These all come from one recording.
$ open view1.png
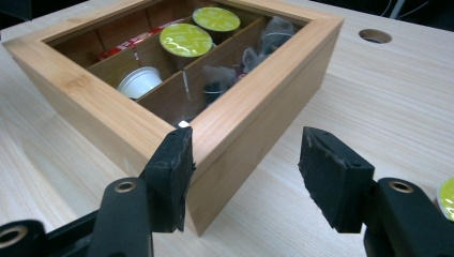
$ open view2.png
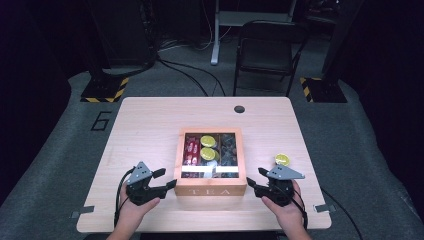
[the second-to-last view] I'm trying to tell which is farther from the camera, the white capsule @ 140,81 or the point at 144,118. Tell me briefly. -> The more distant is the white capsule @ 140,81.
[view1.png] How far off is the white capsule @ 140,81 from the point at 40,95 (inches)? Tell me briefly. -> My estimate is 6.8 in.
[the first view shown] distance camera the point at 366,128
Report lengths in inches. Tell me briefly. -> It's about 9.7 in away.
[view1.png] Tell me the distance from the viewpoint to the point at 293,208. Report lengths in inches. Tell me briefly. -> It's 7.5 in away.
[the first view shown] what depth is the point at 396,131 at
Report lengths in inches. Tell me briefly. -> It's about 9.6 in away.
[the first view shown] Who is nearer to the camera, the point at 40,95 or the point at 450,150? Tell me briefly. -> It's the point at 450,150.
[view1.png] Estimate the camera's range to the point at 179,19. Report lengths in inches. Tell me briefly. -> It's about 13.3 in away.
